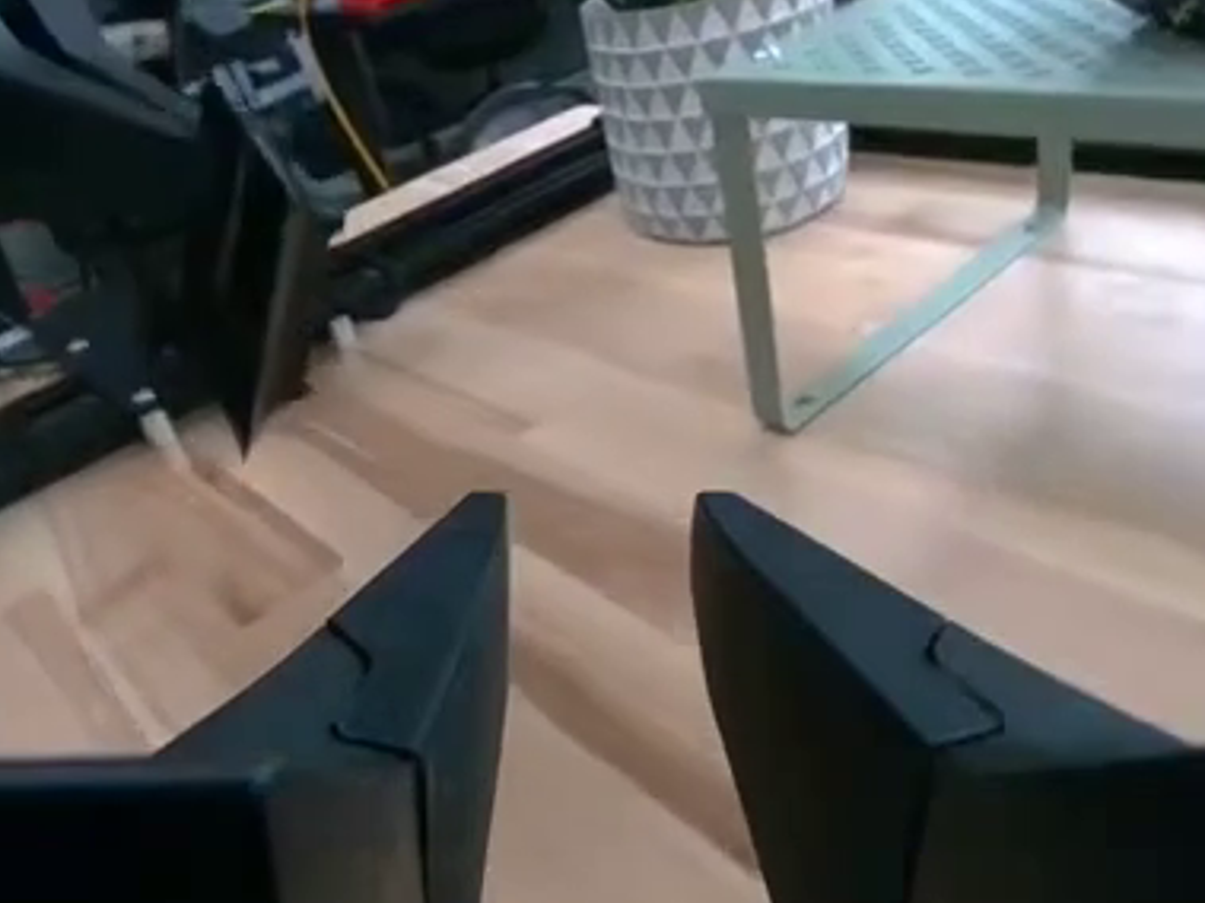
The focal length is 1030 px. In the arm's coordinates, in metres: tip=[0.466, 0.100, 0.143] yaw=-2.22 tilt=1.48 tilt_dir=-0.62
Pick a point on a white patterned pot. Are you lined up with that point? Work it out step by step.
White patterned pot: at (656, 49)
Spot straight below the gripper: below the picture
Error right in the picture ≈ 0.050 m
Error up in the picture ≈ 0.432 m
Picture right, in the arm's axes = (cos(yaw), sin(yaw)) = (cos(-2.22), sin(-2.22)) = (-0.605, -0.797)
Picture up, in the arm's axes = (-sin(yaw), cos(yaw)) = (0.797, -0.605)
Move = error right * picture right + error up * picture up = 0.050 * (-0.605, -0.797) + 0.432 * (0.797, -0.605) = (0.314, -0.301) m
Goal = tip + move = (0.466, 0.100) + (0.314, -0.301) = (0.780, -0.201) m
Distance to move = sqrt(0.314^2 + (-0.301)^2) = 0.435 m
Lined up (within 0.02 m)? 0.435 >= 0.02, so no
